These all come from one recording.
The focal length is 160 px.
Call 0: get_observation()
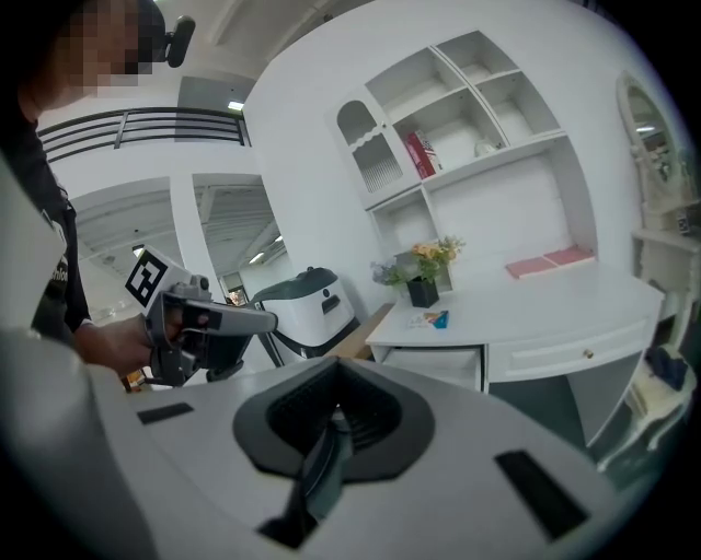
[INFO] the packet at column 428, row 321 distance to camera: 51.5 centimeters
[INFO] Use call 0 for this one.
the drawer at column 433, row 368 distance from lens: 55.3 centimeters
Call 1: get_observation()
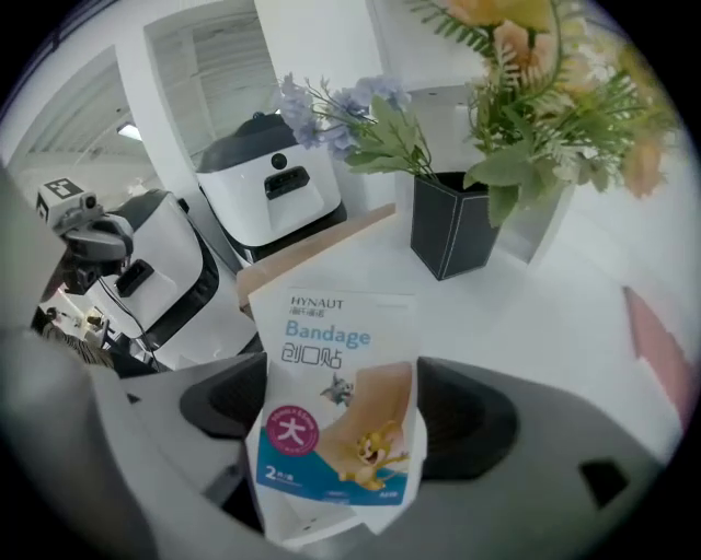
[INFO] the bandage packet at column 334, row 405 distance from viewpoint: 7.2 centimeters
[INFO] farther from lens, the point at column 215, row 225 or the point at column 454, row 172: The point at column 215, row 225
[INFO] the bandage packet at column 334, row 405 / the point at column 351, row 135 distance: 24.2 centimeters
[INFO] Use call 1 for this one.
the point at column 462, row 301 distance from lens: 18.0 centimeters
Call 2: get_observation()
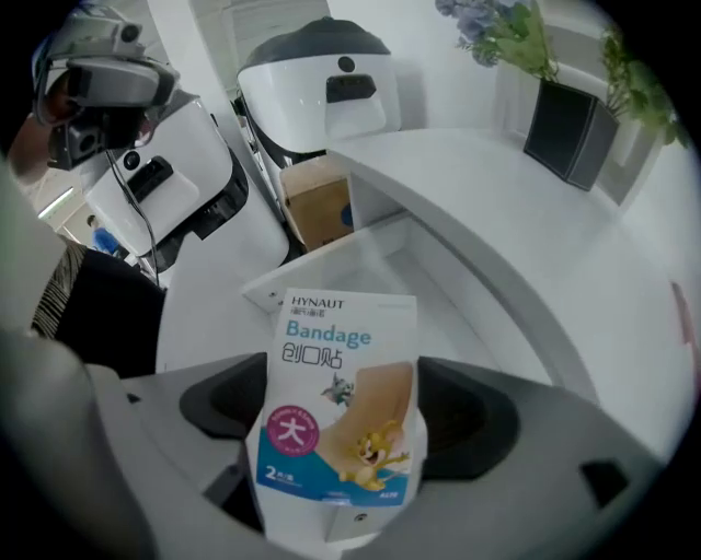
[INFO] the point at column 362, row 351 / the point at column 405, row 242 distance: 24.8 centimeters
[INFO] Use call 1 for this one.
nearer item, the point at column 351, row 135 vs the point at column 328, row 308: The point at column 328, row 308
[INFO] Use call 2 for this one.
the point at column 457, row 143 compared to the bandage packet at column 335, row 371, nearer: The bandage packet at column 335, row 371
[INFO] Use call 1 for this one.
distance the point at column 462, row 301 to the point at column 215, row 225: 98.5 centimeters
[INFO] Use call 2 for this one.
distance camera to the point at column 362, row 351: 8.1 centimeters
